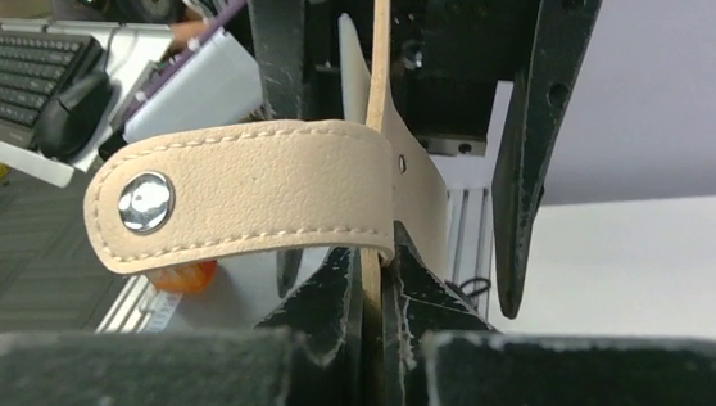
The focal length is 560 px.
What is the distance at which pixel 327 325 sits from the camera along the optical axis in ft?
0.26

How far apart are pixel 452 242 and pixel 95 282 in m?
1.91

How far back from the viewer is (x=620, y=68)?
25.32 inches

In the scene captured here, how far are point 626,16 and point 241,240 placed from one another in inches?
24.86

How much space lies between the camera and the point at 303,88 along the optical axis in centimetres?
19.9

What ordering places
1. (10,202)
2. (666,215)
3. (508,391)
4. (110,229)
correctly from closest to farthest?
(508,391), (110,229), (666,215), (10,202)

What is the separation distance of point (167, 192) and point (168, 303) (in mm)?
820

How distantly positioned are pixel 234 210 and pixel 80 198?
3.00m

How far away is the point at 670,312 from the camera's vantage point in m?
0.60

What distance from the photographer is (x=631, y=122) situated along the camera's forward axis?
0.69 meters

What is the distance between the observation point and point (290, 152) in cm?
10.2

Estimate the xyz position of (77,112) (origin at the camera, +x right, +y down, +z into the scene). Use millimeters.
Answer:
(-279, -91, 557)

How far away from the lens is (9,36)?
73.9 cm

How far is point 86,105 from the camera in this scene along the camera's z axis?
564 mm

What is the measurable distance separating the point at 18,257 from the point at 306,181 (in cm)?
288.7

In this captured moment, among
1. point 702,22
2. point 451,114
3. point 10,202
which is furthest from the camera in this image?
point 10,202

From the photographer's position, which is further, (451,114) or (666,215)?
(666,215)

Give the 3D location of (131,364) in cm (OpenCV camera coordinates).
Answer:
(-1.3, 1.0, 3.4)

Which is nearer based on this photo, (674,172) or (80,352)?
(80,352)

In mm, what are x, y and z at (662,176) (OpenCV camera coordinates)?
(417, -36, 737)

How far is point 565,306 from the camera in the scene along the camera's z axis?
2.132ft

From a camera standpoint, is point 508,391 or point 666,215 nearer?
point 508,391
